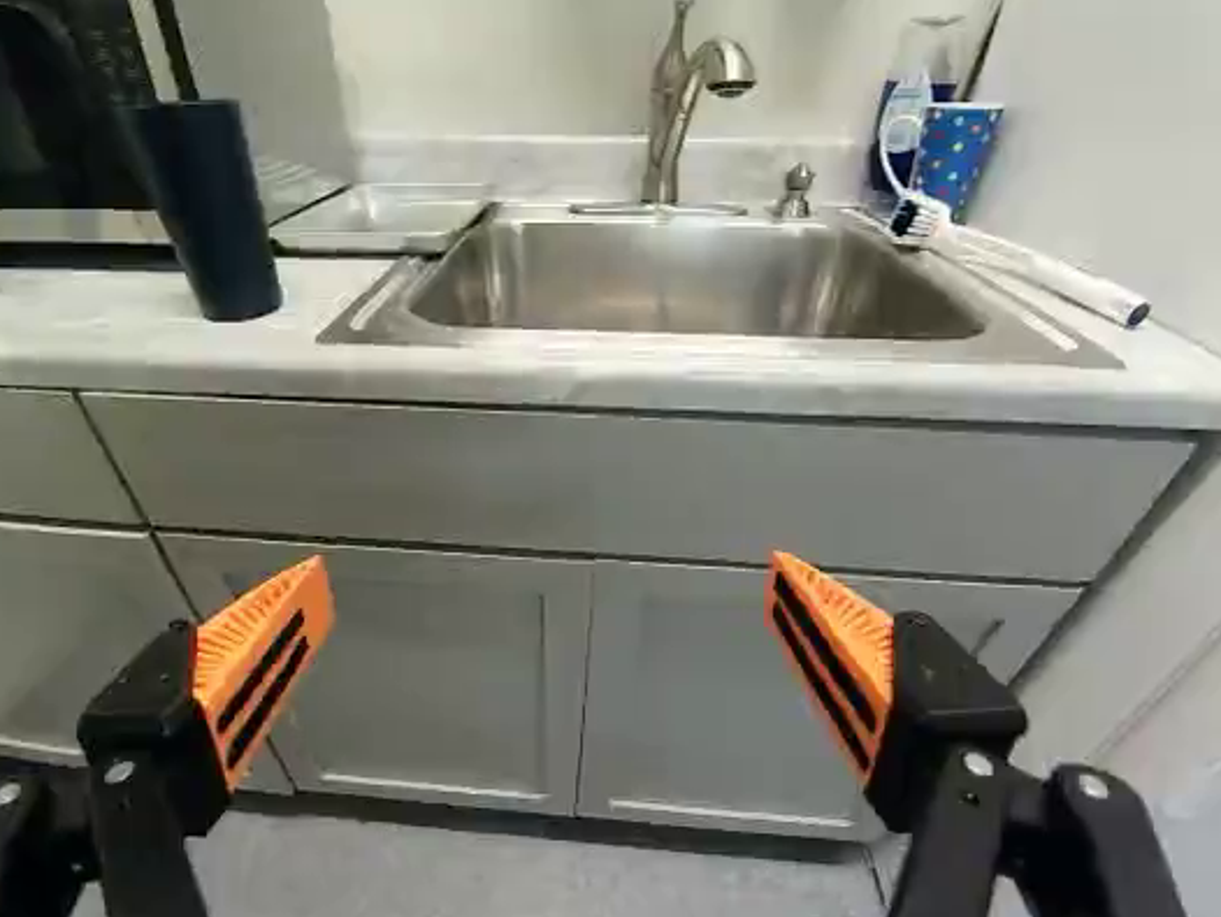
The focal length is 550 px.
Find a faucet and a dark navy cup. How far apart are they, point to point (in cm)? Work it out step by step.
Faucet: pixel (674, 110), depth ≈ 70.9 cm
Dark navy cup: pixel (210, 212), depth ≈ 44.1 cm
Gap in the image plane ≈ 50.1 cm
Depth gap = 70.9 - 44.1 = 26.8 cm
Total distance = √(gap in the image plane² + depth gap²) = √(50.1² + 26.8²) = 56.8 cm
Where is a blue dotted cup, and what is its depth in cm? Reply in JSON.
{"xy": [957, 154], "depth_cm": 69.0}
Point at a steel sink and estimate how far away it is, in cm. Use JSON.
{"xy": [697, 284], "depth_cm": 82.1}
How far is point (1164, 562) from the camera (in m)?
0.447
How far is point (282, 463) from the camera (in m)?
0.487
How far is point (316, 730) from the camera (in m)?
0.741
